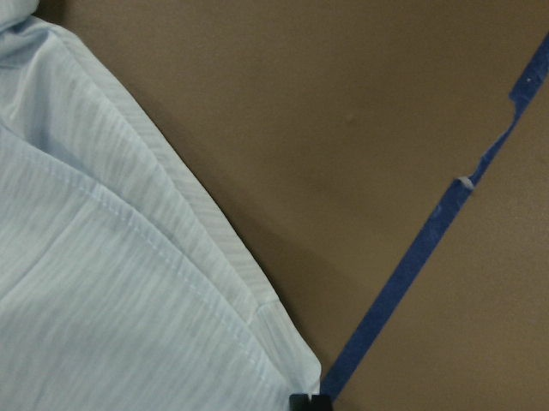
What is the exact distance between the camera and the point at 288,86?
18.0 centimetres

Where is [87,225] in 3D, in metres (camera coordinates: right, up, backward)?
(-0.087, -0.010, -0.183)

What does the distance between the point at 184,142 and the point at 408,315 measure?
132mm

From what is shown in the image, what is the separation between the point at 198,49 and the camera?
0.181 meters

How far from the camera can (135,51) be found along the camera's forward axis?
0.182 metres

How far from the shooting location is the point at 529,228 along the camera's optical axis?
17.9 cm

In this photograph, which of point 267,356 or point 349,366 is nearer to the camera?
point 267,356

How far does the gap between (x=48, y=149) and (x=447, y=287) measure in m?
0.197

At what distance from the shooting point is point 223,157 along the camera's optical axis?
183 mm

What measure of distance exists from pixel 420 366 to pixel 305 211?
3.58 inches

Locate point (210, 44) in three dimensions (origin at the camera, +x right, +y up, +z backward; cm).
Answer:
(-3.0, 7.3, -18.0)

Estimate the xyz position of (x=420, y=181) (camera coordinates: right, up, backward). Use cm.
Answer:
(6.6, 1.1, -18.0)

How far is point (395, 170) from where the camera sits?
0.592ft

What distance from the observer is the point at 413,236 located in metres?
0.182

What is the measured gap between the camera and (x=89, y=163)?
18.3 centimetres

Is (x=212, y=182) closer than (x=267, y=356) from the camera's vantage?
No

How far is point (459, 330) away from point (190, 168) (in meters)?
0.146

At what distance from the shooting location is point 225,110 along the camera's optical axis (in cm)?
18.2

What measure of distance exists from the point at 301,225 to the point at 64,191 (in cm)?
11.2

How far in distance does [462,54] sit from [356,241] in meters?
0.096
